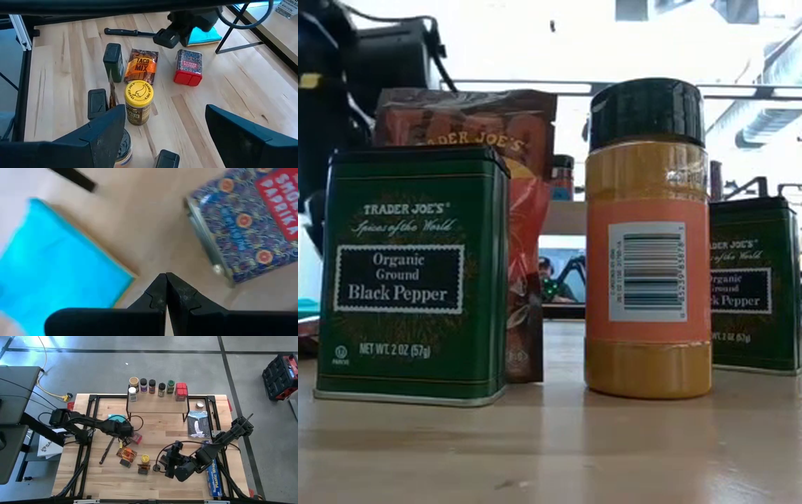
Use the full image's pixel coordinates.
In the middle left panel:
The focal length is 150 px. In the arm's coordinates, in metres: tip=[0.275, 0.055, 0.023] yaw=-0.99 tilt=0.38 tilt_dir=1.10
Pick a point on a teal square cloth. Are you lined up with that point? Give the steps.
Teal square cloth: at (55, 261)
Spot straight below the gripper: (167, 273)
Gap right in the image ~ -0.105 m
Gap up in the image ~ 0.011 m
Image right, in the arm's axes = (cos(yaw), sin(yaw)) = (cos(-0.99), sin(-0.99)) = (0.549, -0.836)
Image up, in the arm's axes = (-sin(yaw), cos(yaw)) = (0.836, 0.549)
Move = gap right * image right + gap up * image up = -0.105 * (0.549, -0.836) + 0.011 * (0.836, 0.549) = (-0.048, 0.094) m
Goal = tip + move = (0.275, 0.055) + (-0.048, 0.094) = (0.227, 0.149) m
Distance to move = sqrt((-0.048)**2 + 0.094**2) = 0.106 m
Lined up (within 0.02 m)? 0.106 >= 0.02, so no
